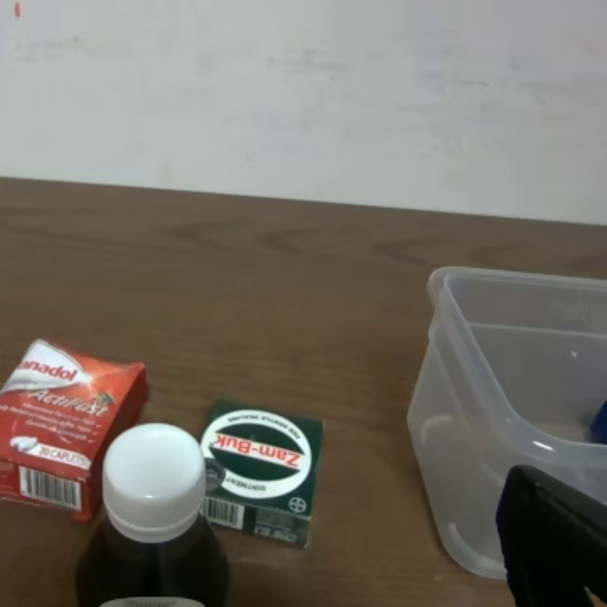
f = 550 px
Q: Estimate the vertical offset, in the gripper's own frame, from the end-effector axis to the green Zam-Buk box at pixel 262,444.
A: 11.5 cm down
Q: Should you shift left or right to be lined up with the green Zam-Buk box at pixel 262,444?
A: right
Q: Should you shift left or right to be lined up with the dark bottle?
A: left
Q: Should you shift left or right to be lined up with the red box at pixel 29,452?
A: left
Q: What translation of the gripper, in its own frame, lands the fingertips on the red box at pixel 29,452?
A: 9.1 cm left, 10.1 cm down and 12.6 cm forward
